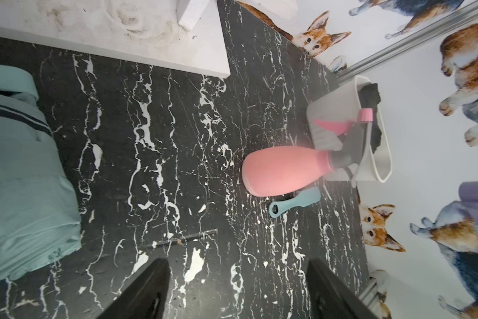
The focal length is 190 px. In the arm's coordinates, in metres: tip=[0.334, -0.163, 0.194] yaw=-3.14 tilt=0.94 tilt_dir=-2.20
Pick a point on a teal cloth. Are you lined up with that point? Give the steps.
Teal cloth: at (22, 188)
Where the gripper would land if lowered vertically: (148, 235)
Gap right in the picture ≈ -0.105 m
Gap up in the picture ≈ 0.042 m
Picture right, in the arm's axes = (cos(yaw), sin(yaw)) = (cos(-3.14), sin(-3.14)) = (-1.000, -0.002)
Picture up, in the arm's axes = (-sin(yaw), cos(yaw)) = (0.002, -1.000)
Move = gap right × picture right + gap up × picture up = -0.105 × (-1.000, -0.002) + 0.042 × (0.002, -1.000) = (0.105, -0.042) m
Goal = tip + move = (0.334, -0.163) + (0.105, -0.042) = (0.439, -0.205) m
Length of the move = √(0.105² + (-0.042)²) = 0.113 m
Lined up (within 0.02 m)? 0.113 ≥ 0.02, so no
